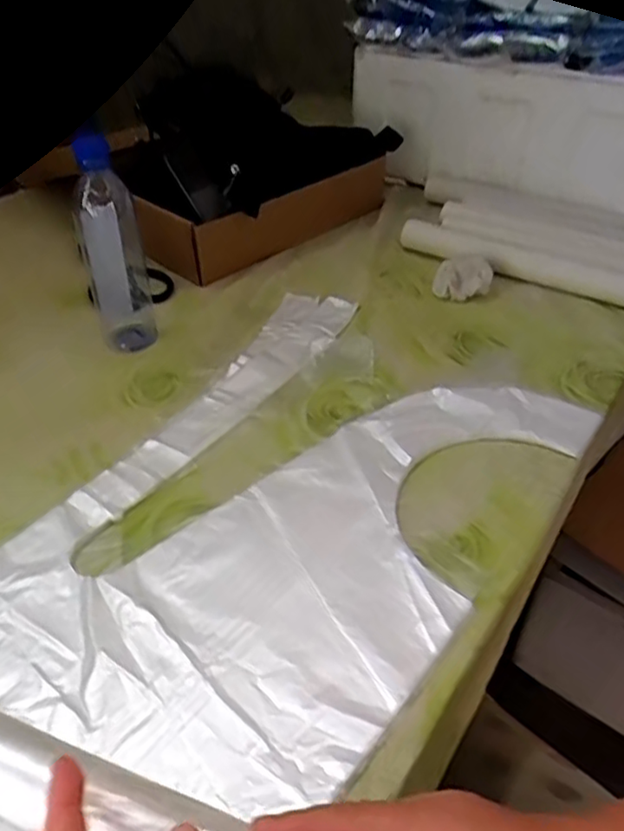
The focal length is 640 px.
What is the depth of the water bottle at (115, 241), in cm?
65.2
